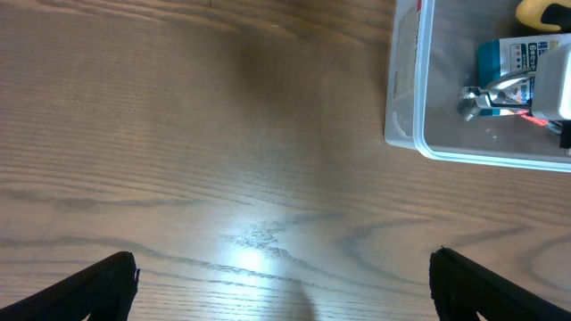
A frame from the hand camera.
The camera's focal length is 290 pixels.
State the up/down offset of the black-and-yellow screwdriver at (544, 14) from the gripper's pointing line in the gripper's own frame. 77 millimetres up
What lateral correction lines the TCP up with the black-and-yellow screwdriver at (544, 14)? 256 millimetres right
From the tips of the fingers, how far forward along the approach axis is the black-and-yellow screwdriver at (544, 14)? 253 millimetres
